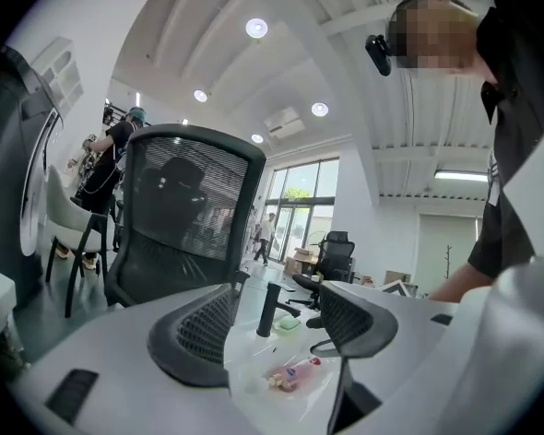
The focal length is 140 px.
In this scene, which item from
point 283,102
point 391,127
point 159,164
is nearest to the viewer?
point 159,164

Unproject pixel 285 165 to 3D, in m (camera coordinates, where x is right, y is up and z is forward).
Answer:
(0.607, 2.399, 6.123)

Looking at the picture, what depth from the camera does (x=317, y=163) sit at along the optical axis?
5.234 m

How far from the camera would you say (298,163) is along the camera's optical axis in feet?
18.949

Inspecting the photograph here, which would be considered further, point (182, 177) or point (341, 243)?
point (341, 243)

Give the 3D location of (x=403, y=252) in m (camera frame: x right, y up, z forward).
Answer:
(3.118, -0.860, 2.507)

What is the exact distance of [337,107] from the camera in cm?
330.2

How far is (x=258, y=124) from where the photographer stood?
5132 mm

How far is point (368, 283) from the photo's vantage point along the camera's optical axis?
2563mm

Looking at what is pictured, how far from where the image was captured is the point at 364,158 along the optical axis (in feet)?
6.054

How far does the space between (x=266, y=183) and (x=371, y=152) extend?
5.191m

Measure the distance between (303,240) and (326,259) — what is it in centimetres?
300.0

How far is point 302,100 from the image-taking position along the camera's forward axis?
3547 mm

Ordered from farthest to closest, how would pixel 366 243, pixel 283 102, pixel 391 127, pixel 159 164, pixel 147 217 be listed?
1. pixel 283 102
2. pixel 366 243
3. pixel 391 127
4. pixel 147 217
5. pixel 159 164

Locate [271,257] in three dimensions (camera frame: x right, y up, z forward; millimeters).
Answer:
(-23, -1609, 5441)

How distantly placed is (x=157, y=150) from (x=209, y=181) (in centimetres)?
18.8

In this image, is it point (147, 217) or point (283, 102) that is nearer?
point (147, 217)

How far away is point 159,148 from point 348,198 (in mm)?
4331

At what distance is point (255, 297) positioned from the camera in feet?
6.009

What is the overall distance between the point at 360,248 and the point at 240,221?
380.9 centimetres

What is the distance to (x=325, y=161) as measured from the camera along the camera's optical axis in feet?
16.437

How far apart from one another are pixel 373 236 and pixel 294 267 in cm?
228.4
